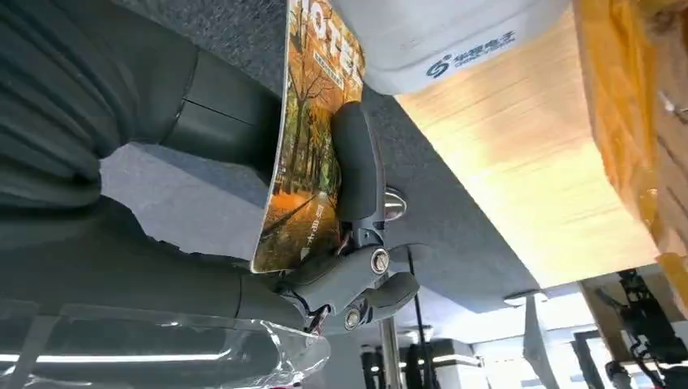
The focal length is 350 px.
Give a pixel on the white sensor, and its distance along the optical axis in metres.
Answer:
(438, 32), 0.139 metres

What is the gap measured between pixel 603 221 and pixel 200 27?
3.304 ft

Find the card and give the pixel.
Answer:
(312, 121)

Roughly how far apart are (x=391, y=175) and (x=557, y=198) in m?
1.223

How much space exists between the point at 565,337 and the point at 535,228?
535.1cm

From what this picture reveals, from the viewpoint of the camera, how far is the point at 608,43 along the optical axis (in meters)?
0.132

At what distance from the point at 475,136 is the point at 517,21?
103 millimetres

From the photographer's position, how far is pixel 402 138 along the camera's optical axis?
1333 millimetres

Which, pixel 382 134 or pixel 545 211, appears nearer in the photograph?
pixel 545 211

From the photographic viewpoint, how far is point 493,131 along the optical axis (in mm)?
231

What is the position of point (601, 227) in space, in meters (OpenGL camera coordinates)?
(0.266, -0.032, -0.360)

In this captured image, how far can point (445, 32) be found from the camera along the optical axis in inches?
5.44

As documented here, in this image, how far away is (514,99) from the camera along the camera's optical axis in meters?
0.208

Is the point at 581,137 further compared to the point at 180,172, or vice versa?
the point at 180,172

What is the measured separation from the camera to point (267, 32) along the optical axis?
38.11 inches

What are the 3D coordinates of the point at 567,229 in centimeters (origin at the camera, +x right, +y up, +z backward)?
(23.0, -3.4, -35.9)

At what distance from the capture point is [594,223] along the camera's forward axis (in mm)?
349

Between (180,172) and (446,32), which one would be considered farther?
(180,172)

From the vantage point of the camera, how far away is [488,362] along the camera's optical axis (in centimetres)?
493.0
